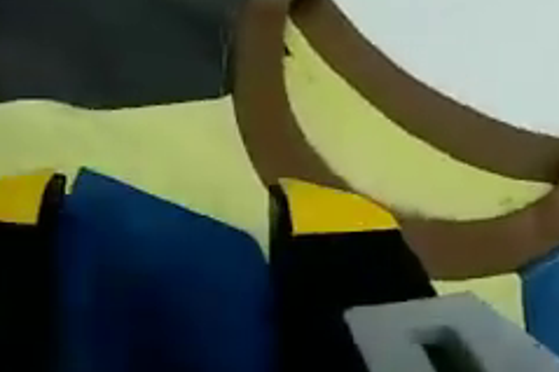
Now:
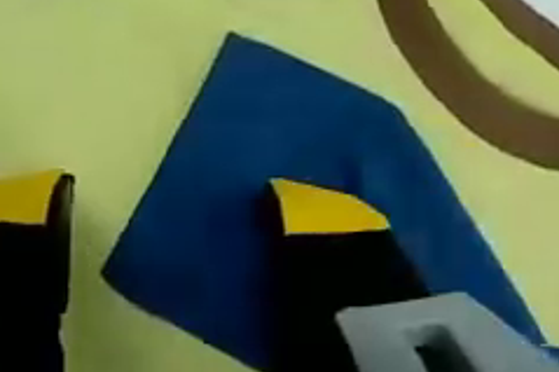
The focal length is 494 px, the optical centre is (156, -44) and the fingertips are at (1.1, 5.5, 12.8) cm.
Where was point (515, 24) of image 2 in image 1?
[400, 113]
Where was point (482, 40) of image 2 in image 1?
[357, 142]
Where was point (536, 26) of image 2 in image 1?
[429, 108]
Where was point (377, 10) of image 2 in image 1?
[235, 125]
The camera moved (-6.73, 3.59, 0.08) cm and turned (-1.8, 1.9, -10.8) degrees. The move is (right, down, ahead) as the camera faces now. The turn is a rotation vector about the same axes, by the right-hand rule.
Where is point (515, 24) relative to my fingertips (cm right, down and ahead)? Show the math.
Same point in image 1: (400, 113)
Lens distortion: too large to triangulate
Estimated depth ≈ 14.7 cm
Right of the camera ≈ 13.3 cm
Down from the camera ≈ 2.5 cm
Offset = (right, down, depth) - fingertips = (13.3, 2.5, 14.7) - (1.1, 5.5, 12.8) = (12.2, -3.0, 1.9) cm
Between the fingers? no
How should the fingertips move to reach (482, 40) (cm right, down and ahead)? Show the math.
Same point in image 1: (357, 142)
Lens distortion: too large to triangulate
Estimated depth ≈ 14.5 cm
Right of the camera ≈ 11.5 cm
Down from the camera ≈ 3.0 cm
Offset = (right, down, depth) - fingertips = (11.5, 3.0, 14.5) - (1.1, 5.5, 12.8) = (10.4, -2.5, 1.7) cm
Between the fingers? no
